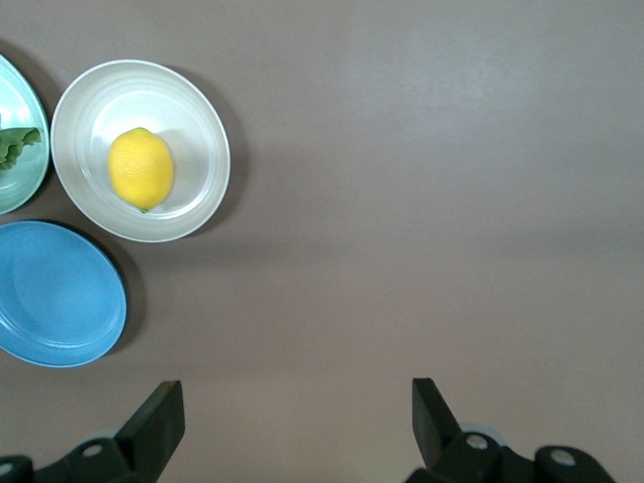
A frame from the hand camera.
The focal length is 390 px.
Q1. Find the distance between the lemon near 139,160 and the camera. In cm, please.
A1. 39.4 cm

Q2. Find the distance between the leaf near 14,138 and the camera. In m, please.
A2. 0.437 m

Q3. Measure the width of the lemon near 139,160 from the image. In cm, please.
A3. 6.7 cm

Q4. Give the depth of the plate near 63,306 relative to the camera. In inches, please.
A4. 19.6 in

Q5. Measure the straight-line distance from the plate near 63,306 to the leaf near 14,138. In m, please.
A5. 0.210 m

